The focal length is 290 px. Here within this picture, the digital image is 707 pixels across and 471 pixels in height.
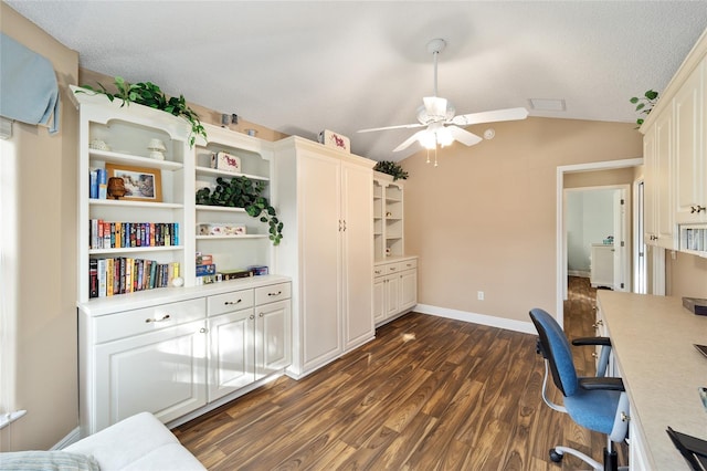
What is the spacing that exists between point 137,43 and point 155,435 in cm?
221

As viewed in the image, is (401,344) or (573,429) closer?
(573,429)

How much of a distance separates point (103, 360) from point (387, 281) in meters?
2.97

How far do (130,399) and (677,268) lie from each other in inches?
164

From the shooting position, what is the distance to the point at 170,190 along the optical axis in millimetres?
2389

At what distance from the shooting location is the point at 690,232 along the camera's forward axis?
5.19 ft

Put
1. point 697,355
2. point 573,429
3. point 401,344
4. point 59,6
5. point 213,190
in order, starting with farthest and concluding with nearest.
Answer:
point 401,344
point 213,190
point 573,429
point 59,6
point 697,355

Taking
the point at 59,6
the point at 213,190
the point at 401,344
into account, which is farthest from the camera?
the point at 401,344

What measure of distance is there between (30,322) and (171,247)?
81 cm

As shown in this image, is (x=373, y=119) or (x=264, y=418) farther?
(x=373, y=119)

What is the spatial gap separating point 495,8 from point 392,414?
9.19ft

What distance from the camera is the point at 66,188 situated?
1.77 metres

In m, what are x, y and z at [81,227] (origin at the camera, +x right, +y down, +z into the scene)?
(-1.67, -0.05, 1.80)

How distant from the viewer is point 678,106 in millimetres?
1574

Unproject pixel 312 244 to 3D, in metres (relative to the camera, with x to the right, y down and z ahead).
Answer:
(-0.39, 0.09, 2.78)

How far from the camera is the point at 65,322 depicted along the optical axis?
1.74 metres

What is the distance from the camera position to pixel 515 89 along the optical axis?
2801mm

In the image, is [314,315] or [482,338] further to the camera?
[482,338]

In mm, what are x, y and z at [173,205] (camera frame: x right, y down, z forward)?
(-1335, -226, 2186)

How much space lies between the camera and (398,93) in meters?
3.03

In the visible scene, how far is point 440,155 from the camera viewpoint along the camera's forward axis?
14.4 ft

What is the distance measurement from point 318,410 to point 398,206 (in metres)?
3.24

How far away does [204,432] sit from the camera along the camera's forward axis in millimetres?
1967
